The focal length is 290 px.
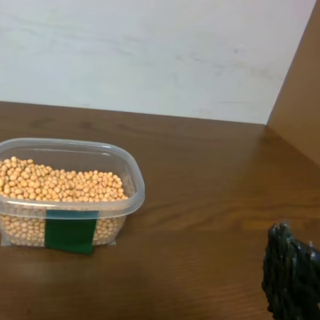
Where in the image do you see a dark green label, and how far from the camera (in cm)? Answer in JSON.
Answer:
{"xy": [69, 233], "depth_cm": 26.6}

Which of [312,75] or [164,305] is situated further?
[312,75]

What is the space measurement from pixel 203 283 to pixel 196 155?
0.884 ft

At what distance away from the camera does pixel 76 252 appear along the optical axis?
286 mm

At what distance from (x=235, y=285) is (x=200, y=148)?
293 mm

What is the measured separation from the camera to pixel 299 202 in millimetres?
485

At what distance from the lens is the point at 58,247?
27.7 centimetres

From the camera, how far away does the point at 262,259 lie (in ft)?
1.15

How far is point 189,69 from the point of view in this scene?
0.62 m

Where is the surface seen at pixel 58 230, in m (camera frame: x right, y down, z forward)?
(-0.096, 0.067, 0.261)

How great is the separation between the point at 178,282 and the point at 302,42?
0.60 meters

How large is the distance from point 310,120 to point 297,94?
0.07m

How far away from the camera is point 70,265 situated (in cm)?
27.2

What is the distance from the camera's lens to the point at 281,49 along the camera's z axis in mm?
667

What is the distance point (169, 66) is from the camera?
607 millimetres

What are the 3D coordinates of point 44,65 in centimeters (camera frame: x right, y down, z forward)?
(-22.3, -18.3, 52.6)

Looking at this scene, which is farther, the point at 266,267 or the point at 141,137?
the point at 141,137

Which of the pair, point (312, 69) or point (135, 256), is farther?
point (312, 69)
